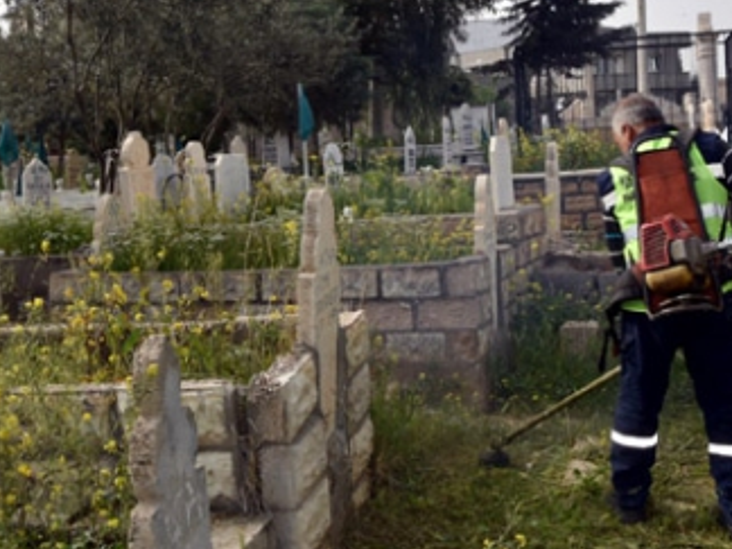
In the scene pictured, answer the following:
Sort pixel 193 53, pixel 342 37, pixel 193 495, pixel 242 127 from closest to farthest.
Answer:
pixel 193 495 → pixel 193 53 → pixel 342 37 → pixel 242 127

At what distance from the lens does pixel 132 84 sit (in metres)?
27.4

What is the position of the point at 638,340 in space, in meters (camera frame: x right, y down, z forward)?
(1.12, 0.27, 6.04)

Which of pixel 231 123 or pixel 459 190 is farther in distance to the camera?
pixel 231 123

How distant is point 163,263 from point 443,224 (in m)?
2.27

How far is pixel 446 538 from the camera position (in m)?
5.70

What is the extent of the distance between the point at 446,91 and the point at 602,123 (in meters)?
9.94

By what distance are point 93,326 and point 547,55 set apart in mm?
37962

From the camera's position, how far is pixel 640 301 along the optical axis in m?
5.95

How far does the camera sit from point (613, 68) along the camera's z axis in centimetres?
4734

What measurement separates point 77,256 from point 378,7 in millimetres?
28974

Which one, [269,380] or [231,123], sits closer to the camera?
[269,380]

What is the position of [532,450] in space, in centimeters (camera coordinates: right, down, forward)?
(83, 88, 730)

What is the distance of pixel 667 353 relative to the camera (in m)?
6.02

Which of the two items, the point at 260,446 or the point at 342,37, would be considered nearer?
the point at 260,446

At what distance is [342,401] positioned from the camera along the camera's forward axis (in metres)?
5.80

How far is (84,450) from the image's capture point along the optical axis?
15.3 feet

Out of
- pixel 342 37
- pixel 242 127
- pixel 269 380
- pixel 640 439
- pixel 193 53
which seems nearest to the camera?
pixel 269 380

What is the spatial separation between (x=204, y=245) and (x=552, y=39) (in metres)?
34.7

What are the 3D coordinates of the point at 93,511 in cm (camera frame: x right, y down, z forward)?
(-88, 76, 469)

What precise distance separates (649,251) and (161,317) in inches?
88.7

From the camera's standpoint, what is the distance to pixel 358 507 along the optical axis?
5974mm

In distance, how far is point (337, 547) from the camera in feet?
18.2
